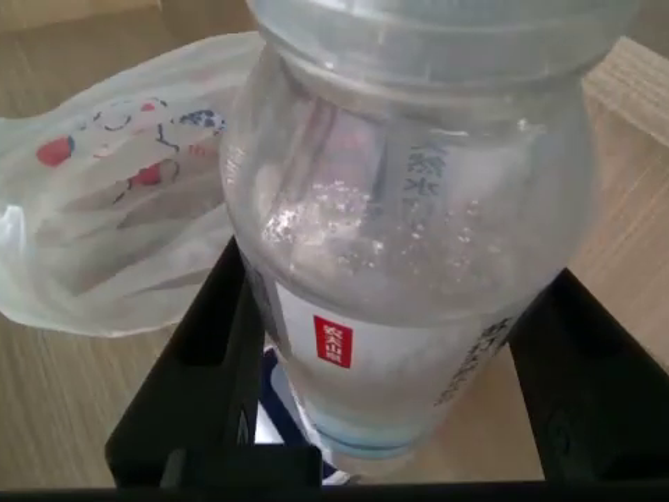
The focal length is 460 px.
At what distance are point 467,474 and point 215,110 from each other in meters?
0.36

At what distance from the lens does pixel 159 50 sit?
1.981 ft

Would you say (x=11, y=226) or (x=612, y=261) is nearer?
(x=11, y=226)

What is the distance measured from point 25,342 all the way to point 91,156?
6.03 inches

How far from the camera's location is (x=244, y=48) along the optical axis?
0.38m

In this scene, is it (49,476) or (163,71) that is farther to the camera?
(163,71)

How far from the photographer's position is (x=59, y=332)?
1.167 ft

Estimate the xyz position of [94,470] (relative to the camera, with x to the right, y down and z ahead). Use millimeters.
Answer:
(-160, 146, 301)

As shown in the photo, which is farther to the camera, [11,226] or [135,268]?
[135,268]

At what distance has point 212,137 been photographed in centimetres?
42.4

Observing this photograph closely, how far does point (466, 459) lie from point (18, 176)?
1.239 feet

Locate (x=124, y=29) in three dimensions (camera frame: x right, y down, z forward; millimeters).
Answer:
(-291, -308, 629)

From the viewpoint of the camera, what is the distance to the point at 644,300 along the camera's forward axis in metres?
0.38

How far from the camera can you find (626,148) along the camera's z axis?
0.34 metres

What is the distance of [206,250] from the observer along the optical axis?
0.40 metres

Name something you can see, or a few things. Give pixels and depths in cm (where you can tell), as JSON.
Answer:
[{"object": "water bottle", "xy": [414, 236]}, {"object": "shopping bag", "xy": [73, 209], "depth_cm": 38.6}]

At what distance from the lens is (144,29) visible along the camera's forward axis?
63.4cm

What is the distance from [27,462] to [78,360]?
73 millimetres
